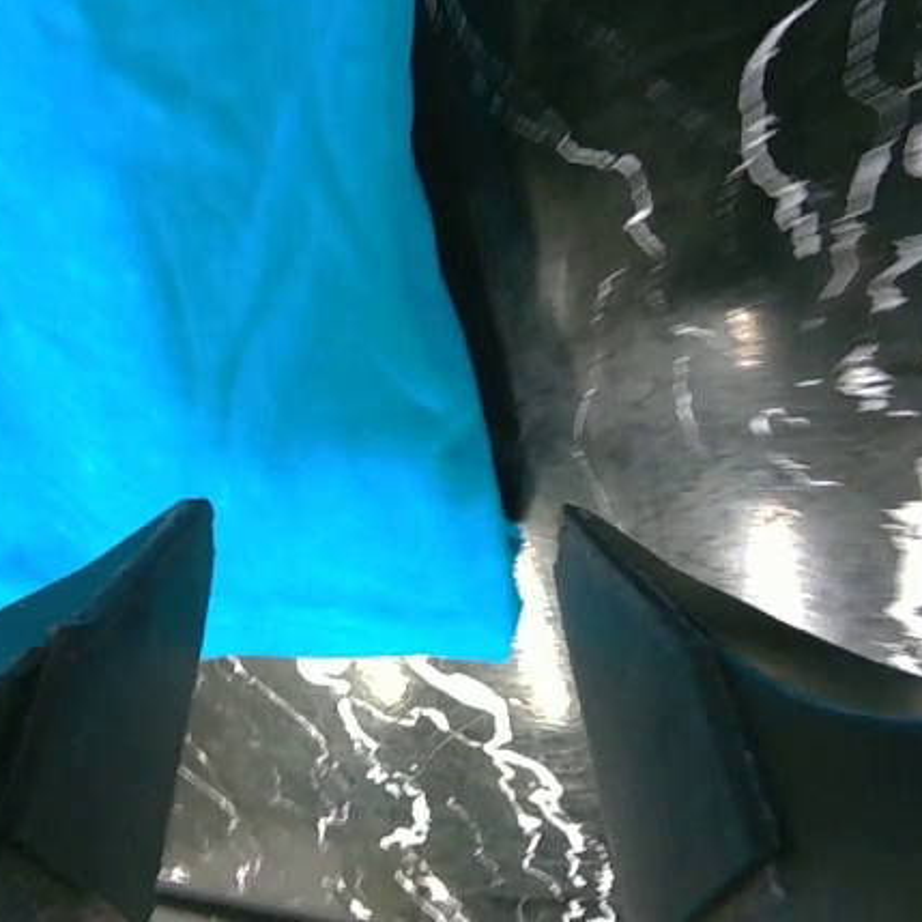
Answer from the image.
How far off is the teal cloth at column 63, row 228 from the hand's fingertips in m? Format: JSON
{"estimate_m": 0.076}

